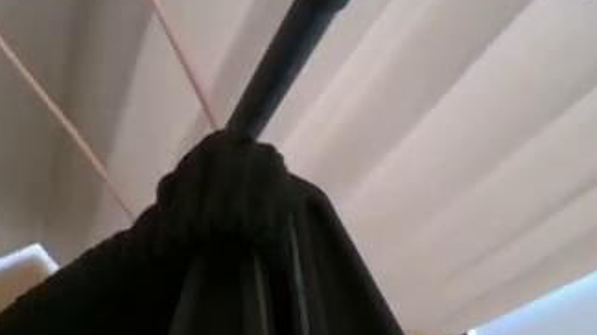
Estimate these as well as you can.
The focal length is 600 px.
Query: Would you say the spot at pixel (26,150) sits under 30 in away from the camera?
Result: No
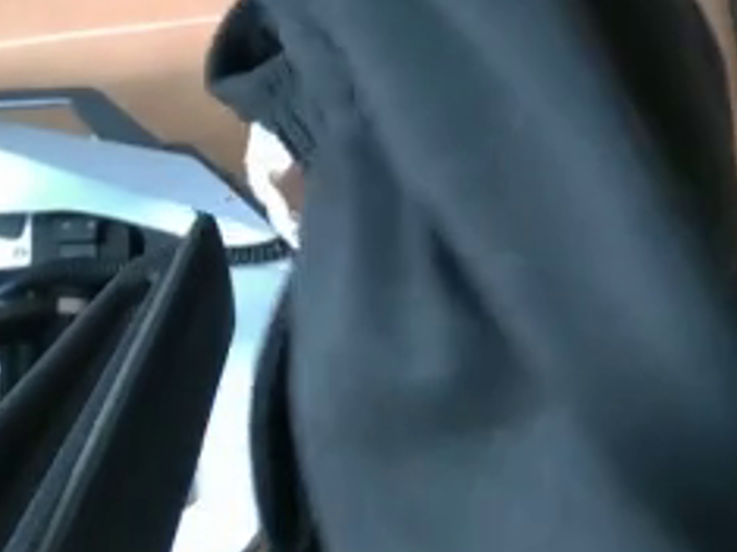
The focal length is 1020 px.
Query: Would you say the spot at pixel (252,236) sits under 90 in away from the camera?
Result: Yes
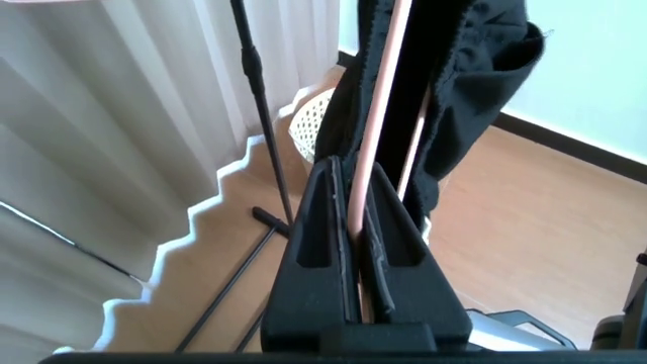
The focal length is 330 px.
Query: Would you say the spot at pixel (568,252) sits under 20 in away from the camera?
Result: No
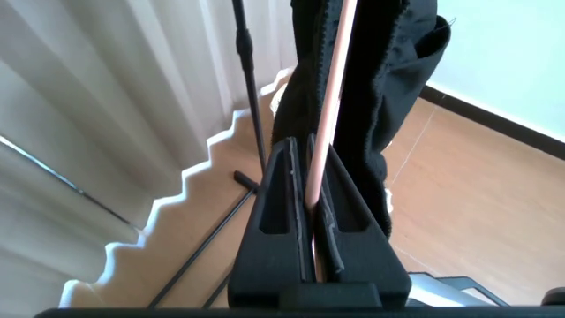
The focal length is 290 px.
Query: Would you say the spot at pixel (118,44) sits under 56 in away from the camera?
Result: Yes
